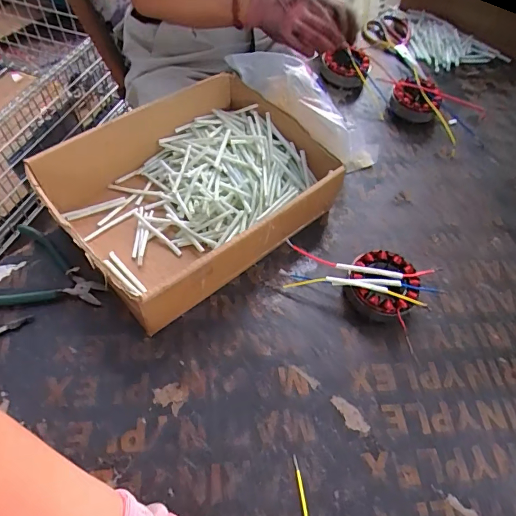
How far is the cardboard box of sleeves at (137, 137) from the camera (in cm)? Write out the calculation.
Endpoints: (87, 260), (290, 116)
Actual size ≈ 33.1 cm
Size in the image = sqrt((290 - 87)^2 + (260 - 116)^2) = 249 px
Focal length ≈ 400 px
Distance = focal length * actual size / size in the image = 400 * 33.1 / 249 = 53.2 cm
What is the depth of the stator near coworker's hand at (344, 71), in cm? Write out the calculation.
Endpoints: (319, 68), (370, 68)
Actual size ≈ 9.6 cm
Size in the image = 370 - 319 = 51 px
Distance = focal length * actual size / size in the image = 400 * 9.6 / 51 = 75.3 cm
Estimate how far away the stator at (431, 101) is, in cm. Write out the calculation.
Endpoints: (408, 65), (483, 111)
Actual size ≈ 15.4 cm
Size in the image = sqrt((483 - 408)^2 + (111 - 65)^2) = 88 px
Distance = focal length * actual size / size in the image = 400 * 15.4 / 88 = 70.0 cm
